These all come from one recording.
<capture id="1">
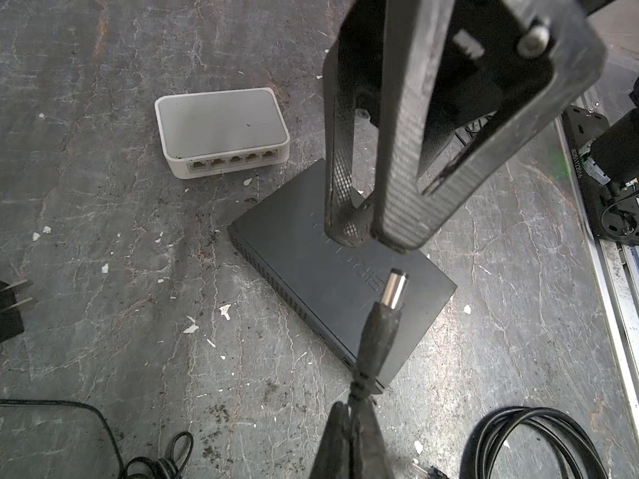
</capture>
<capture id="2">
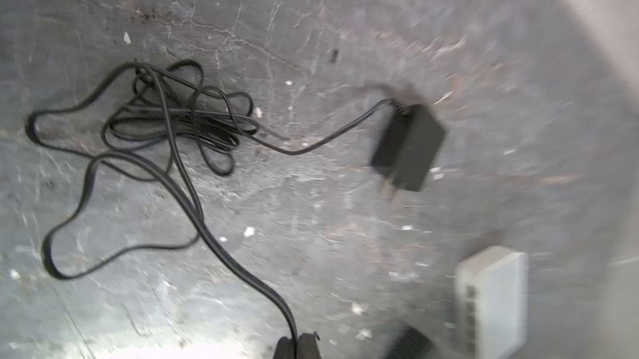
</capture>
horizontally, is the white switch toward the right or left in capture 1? left
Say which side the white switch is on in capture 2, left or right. right
